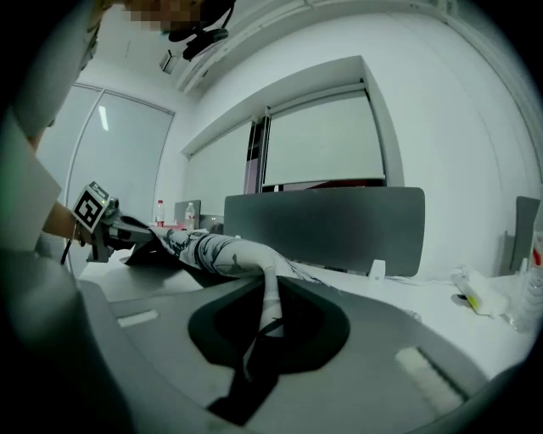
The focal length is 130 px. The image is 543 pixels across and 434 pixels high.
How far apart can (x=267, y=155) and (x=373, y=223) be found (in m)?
0.759

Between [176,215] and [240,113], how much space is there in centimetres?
121.2

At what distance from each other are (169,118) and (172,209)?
1331 mm

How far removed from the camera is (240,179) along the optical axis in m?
0.911

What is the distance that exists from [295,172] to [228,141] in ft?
2.479

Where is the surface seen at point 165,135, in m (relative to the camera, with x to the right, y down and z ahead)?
(-1.487, -1.095, 1.272)

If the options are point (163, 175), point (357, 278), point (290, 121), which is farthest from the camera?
point (163, 175)

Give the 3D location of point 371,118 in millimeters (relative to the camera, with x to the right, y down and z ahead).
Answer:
(510, -505, 475)

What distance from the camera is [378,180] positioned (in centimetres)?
49.5

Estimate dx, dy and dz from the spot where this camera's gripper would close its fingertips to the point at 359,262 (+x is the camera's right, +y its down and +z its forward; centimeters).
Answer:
(24.3, 7.8, 19.6)

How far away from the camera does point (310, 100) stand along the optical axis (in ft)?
2.163

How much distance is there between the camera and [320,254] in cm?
36.9

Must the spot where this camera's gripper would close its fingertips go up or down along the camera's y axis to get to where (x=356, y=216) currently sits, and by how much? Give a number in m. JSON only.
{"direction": "up", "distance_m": 0.048}

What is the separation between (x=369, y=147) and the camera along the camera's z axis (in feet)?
1.613

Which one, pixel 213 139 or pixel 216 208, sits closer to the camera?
pixel 216 208

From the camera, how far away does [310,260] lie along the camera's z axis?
389 mm

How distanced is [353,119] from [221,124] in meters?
1.083

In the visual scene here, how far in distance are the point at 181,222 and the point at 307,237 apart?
4.121 ft

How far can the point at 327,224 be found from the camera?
1.172ft

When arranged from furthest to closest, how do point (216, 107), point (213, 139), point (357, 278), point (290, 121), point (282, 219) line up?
point (213, 139) > point (216, 107) > point (290, 121) > point (282, 219) > point (357, 278)

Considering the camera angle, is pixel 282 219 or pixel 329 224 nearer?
pixel 329 224

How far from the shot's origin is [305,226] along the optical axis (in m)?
0.398

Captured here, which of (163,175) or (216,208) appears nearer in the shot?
(216,208)

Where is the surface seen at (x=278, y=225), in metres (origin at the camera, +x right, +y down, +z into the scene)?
(0.019, 0.040, 0.457)

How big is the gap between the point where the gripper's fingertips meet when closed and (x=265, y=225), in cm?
38.4

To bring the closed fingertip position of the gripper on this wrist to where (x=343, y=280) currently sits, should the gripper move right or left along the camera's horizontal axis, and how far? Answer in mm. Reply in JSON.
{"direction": "right", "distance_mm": 193}

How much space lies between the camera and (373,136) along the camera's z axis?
0.476 metres
